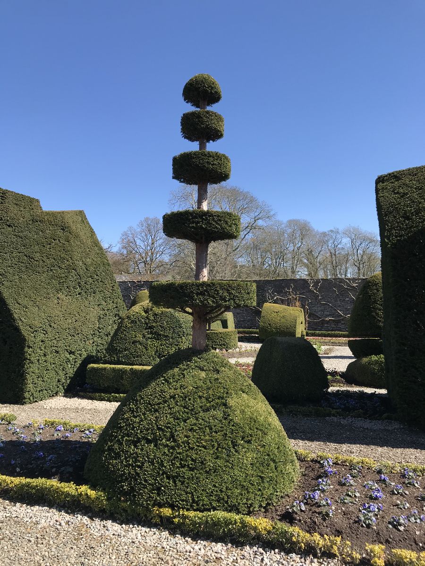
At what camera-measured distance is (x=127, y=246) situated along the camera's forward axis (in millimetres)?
40625

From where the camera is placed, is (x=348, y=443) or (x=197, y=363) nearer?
(x=197, y=363)

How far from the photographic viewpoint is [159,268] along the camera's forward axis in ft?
128

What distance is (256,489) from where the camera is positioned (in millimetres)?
3250

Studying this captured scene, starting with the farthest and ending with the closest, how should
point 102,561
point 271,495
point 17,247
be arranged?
point 17,247, point 271,495, point 102,561

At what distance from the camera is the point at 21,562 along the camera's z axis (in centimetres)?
282

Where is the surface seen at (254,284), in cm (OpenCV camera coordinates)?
(45, 2, 390)

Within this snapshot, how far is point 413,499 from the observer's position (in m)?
3.42

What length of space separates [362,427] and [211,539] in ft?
13.0

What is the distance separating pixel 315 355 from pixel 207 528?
5146 millimetres

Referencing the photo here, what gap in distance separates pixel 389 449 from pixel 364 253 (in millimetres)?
37000

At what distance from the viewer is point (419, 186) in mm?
6449

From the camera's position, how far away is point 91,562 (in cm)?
279

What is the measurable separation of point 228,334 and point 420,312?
33.6 ft

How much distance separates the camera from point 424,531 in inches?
116

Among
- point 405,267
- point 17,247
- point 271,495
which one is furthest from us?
point 17,247

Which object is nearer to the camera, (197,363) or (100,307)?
(197,363)

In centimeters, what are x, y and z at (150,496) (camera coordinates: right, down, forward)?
(-54, 186, 319)

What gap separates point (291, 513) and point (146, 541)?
1.24 m

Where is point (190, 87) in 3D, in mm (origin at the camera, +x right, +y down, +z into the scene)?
(-289, -2521, 4715)

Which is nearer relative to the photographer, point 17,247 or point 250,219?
point 17,247

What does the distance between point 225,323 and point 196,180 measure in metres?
14.3

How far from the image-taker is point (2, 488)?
3805 mm
